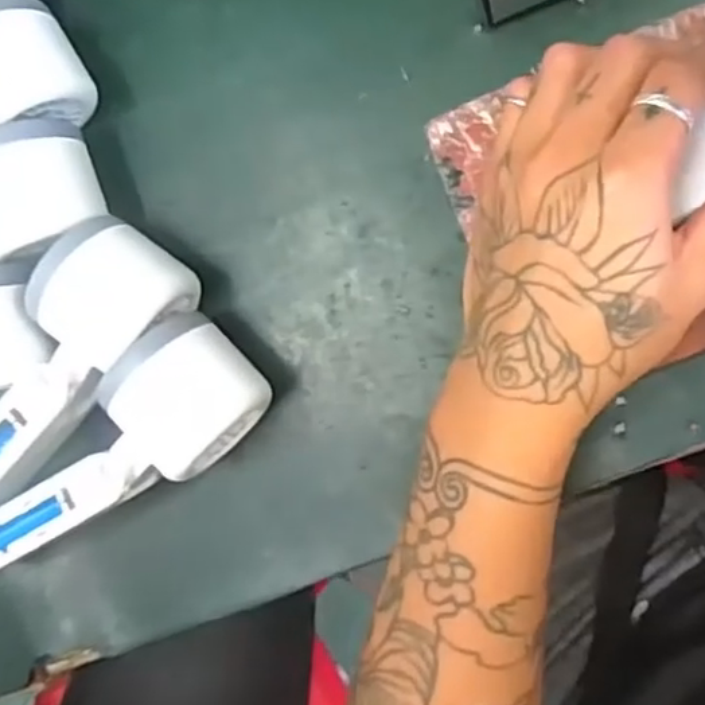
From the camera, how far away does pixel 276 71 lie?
0.389 metres

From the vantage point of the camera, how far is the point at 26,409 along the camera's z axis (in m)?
0.387

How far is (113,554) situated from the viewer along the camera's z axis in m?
0.424

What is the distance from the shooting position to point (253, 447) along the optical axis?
0.413 m

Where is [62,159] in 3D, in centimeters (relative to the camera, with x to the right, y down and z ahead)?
(-13.1, -9.0, 38.1)

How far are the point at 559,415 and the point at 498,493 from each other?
36 mm

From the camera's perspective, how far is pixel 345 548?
0.401 m

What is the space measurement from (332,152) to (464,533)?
188 millimetres

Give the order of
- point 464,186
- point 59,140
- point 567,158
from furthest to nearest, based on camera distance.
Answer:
point 59,140
point 464,186
point 567,158

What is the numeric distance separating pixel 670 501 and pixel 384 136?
32.1 centimetres

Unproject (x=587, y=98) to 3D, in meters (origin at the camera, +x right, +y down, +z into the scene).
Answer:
(0.081, -0.087, 0.267)

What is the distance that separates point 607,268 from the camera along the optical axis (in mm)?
260

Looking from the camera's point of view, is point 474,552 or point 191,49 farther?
point 191,49

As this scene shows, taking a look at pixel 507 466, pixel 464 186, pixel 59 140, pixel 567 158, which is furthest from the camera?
pixel 59 140

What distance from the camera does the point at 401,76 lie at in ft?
1.230

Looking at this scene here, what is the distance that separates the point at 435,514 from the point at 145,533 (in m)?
0.172

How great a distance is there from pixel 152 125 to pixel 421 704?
28.5 cm

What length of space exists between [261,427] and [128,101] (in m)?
0.173

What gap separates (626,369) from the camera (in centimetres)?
28.0

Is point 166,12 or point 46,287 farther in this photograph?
point 166,12

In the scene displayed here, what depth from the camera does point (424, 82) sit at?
374mm

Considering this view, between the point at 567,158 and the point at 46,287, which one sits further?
the point at 46,287

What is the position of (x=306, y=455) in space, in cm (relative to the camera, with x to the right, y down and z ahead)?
(-2.1, 4.8, 40.9)
